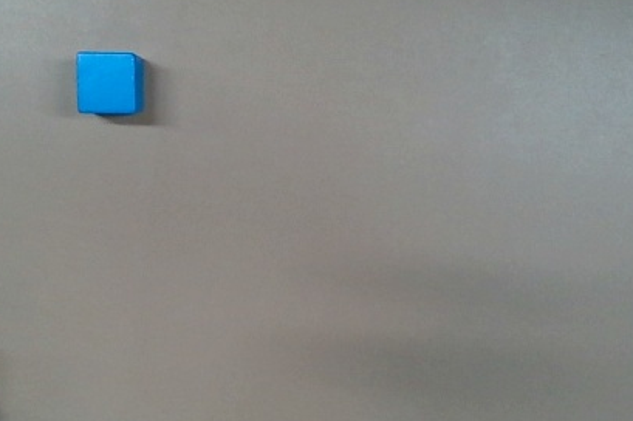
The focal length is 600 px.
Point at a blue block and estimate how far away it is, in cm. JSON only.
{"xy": [110, 76], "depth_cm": 49.6}
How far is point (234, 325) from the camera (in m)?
0.585
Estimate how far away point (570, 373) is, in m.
0.591
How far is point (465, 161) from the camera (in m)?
0.551
